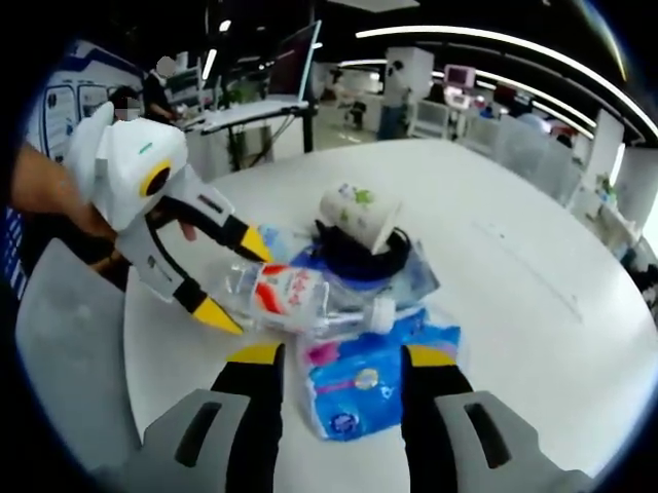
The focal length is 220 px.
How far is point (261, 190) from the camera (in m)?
0.40
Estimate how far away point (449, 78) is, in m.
2.16
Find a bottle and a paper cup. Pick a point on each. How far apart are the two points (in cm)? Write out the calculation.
Bottle: pixel (280, 297), depth ≈ 16.1 cm
Paper cup: pixel (362, 211), depth ≈ 22.8 cm
Difference across the image ≈ 10.4 cm
Depth difference = 22.8 - 16.1 = 6.7 cm
Distance = √(difference across the image² + depth difference²) = √(10.4² + 6.7²) = 12.4 cm
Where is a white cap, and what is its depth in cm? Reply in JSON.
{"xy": [382, 312], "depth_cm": 16.5}
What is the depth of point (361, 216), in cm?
22.8
